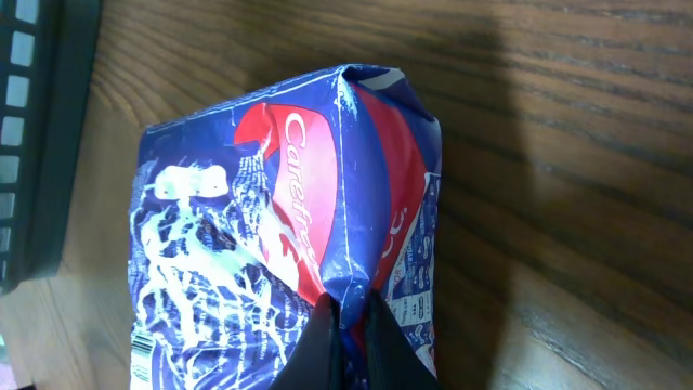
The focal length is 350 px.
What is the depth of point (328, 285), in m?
0.08
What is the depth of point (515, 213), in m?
0.11
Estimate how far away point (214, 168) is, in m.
0.11
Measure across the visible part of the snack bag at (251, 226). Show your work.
Physical span ≈ 10.7 cm
Endpoints: (130, 226), (435, 226)
Apparent span = 435 - 130 = 305 px
